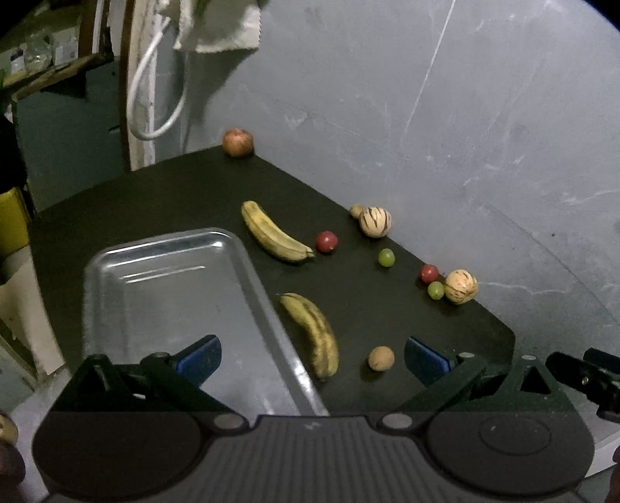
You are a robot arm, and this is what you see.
[INFO] depth at the black table near column 348, row 317: 34.0cm.
[INFO] additional distance the reddish fruit near column 237, row 142 beyond the silver tray near column 162, row 286: 21.3cm.
[INFO] depth at the small brown fruit near column 381, row 358: 28.0cm.
[INFO] z offset point column 384, row 401 from point column 136, row 378: 19.3cm.
